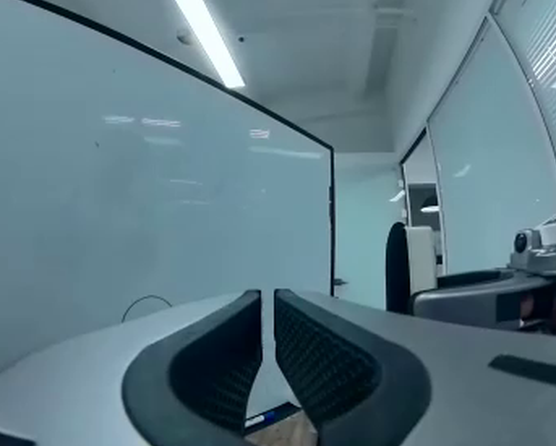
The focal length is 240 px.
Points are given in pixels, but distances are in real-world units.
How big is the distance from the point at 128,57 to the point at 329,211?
773 millimetres

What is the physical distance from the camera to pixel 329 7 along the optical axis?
5.596 ft

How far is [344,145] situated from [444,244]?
1.795m

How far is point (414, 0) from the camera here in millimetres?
1385

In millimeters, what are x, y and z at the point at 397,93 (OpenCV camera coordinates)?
(1370, -1405, 2339)

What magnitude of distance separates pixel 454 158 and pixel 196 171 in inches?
66.23

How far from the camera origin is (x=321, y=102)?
3.080 metres

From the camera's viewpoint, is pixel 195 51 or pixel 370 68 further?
pixel 370 68

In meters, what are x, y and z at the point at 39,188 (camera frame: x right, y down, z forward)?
(-0.398, -0.040, 0.306)

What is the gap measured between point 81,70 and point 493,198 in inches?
67.28

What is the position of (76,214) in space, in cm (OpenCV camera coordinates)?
(-34.8, -0.1, 35.4)

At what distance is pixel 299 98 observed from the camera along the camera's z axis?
315.7 cm

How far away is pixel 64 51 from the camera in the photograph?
301 mm

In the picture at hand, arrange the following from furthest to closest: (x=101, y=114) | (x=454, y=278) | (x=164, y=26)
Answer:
1. (x=164, y=26)
2. (x=101, y=114)
3. (x=454, y=278)

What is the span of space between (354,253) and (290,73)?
228.7 cm

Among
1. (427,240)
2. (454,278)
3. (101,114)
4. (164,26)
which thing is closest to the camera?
(427,240)

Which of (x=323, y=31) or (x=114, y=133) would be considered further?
(x=323, y=31)

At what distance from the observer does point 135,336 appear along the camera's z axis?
70mm

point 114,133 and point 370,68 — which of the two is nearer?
point 114,133

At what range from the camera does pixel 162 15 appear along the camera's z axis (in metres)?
1.570

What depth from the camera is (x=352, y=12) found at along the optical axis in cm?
170.6

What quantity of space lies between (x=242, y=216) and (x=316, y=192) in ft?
1.092

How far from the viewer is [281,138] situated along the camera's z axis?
0.728m
